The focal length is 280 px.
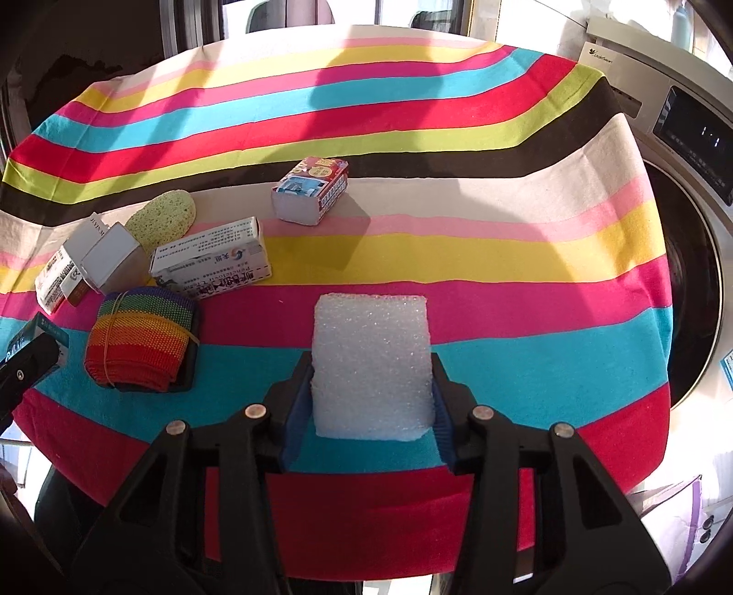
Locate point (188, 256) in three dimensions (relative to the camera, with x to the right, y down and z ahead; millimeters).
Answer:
(-103, -16, 135)

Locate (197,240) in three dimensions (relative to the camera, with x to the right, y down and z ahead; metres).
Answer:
(-0.103, -0.026, 0.143)

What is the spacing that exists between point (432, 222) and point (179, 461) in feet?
0.694

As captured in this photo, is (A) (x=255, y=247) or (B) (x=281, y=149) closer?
(A) (x=255, y=247)

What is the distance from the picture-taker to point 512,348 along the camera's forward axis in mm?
144

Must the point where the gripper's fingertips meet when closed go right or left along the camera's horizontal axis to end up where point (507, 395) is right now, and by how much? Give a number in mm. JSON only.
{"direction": "right", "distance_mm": 69}

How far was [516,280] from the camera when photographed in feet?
0.584

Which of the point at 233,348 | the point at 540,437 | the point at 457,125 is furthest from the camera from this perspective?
the point at 457,125

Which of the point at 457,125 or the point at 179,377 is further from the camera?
the point at 457,125

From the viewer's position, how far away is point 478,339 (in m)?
0.147

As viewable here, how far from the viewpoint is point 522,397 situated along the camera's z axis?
4.92 inches

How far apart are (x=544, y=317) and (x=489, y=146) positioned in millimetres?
208

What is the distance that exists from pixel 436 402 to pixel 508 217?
0.192 meters

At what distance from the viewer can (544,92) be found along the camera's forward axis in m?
0.222

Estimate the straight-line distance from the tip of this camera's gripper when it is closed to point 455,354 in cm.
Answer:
4.5

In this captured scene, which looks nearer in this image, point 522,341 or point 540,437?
point 540,437

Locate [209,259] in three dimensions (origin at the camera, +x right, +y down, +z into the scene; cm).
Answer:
(-9.1, -1.4, 13.9)

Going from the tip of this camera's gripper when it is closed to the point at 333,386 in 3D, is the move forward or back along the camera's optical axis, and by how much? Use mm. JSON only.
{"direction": "back", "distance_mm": 34}

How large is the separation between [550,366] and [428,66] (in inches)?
16.92

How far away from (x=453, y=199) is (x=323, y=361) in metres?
0.191

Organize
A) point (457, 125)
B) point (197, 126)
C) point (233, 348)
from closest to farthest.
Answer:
1. point (233, 348)
2. point (457, 125)
3. point (197, 126)

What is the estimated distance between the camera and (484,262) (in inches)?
7.37

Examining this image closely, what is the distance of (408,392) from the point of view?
95 millimetres

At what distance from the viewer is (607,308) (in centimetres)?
16.4

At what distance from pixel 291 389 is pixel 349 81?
1.347 feet

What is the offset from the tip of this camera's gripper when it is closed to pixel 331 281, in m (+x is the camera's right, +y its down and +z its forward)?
(-0.025, -0.038, 0.041)

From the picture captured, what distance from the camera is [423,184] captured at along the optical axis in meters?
0.246
